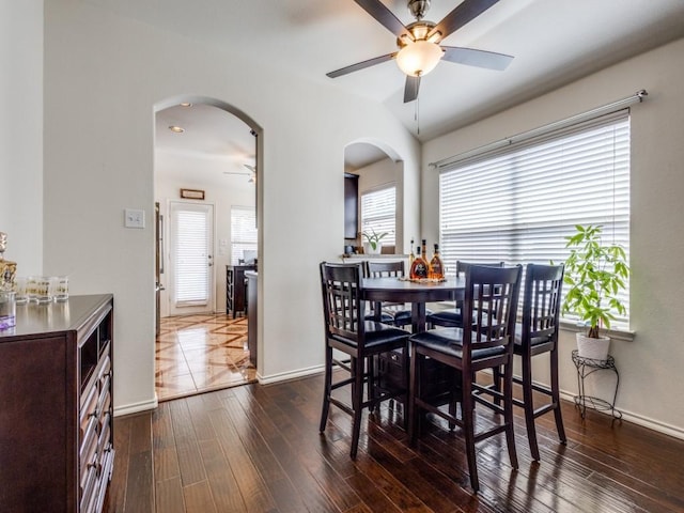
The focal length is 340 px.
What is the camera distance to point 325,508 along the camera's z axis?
1.44 m

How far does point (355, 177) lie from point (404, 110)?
178cm

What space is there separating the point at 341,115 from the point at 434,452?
290cm

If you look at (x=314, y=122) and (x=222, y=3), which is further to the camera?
(x=314, y=122)

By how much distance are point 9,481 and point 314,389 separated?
202 cm

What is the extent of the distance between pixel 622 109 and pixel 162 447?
359 cm

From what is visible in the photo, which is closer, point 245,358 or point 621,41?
point 621,41

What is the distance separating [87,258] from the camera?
220cm

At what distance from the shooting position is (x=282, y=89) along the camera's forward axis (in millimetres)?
2939

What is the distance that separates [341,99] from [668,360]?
321cm

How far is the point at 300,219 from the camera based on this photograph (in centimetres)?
303

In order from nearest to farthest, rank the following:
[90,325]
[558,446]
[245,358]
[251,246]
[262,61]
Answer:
[90,325]
[558,446]
[262,61]
[245,358]
[251,246]

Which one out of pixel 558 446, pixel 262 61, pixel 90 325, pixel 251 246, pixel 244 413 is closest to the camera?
pixel 90 325

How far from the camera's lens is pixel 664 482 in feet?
5.24

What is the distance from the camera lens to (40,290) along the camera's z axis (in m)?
1.32

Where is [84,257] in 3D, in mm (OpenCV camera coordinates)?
(-1674, 3, 2193)

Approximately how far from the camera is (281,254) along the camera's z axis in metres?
2.92

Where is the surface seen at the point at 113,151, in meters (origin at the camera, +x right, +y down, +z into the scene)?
(-1.53, -0.71, 2.26)

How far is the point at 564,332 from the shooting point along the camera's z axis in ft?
8.44

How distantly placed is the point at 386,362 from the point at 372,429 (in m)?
0.41

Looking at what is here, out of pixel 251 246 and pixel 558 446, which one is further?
pixel 251 246

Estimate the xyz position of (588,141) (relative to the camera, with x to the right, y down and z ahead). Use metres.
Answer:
(1.83, -0.85, 2.50)

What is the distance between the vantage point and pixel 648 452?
1.85 m
